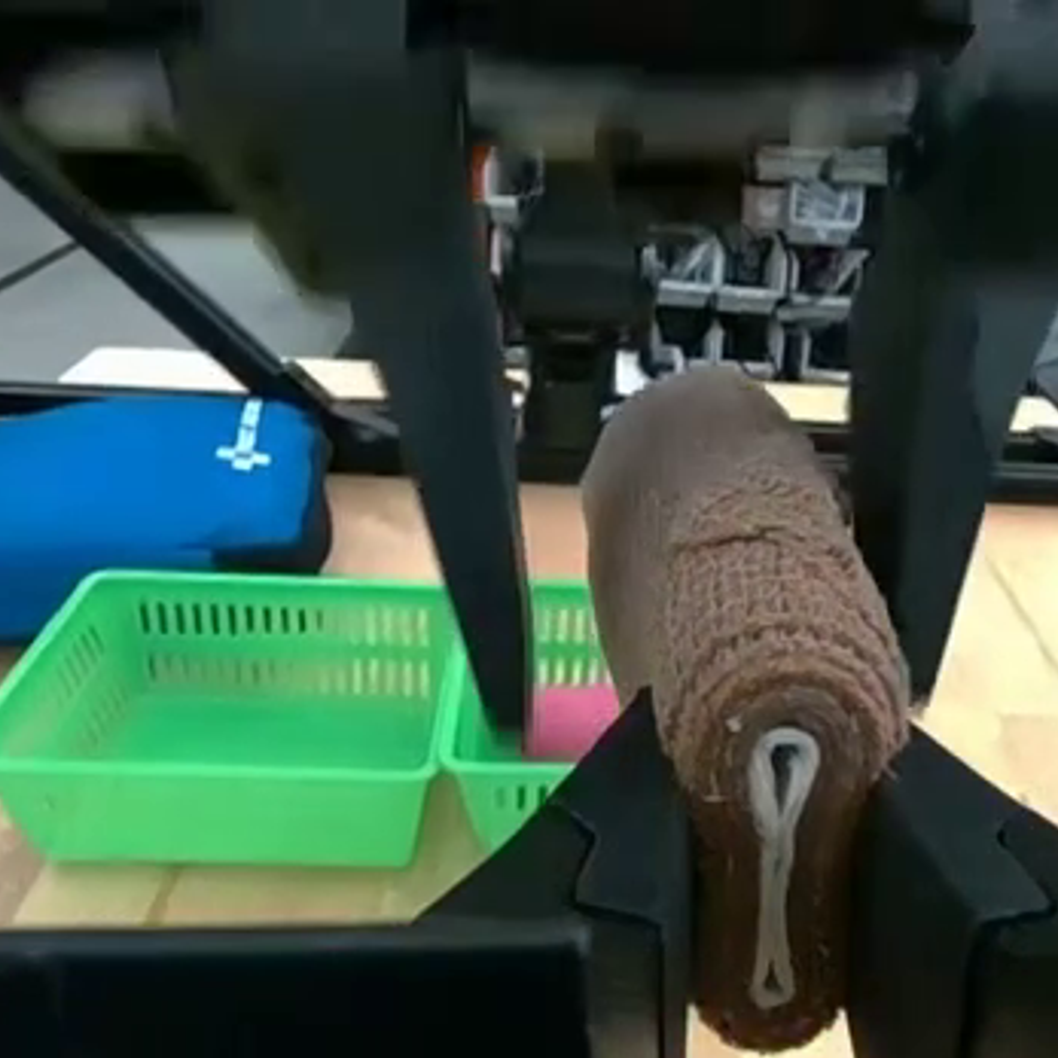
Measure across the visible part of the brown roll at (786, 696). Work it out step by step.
Physical span ~ 2.2 cm
Opposite edges: (660, 730), (905, 666)
Apparent span = sqrt((905 - 660)**2 + (730 - 666)**2) = 253 px
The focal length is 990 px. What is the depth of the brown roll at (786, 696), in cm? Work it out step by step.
Depth = focal length * physical span / apparent span = 990 * 2.2 / 253 = 8.6 cm
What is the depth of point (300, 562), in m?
0.435
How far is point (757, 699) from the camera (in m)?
0.079
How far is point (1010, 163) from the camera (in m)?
0.107
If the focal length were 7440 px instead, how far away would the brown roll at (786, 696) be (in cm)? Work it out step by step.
Depth = focal length * physical span / apparent span = 7440 * 2.2 / 253 = 64.7 cm
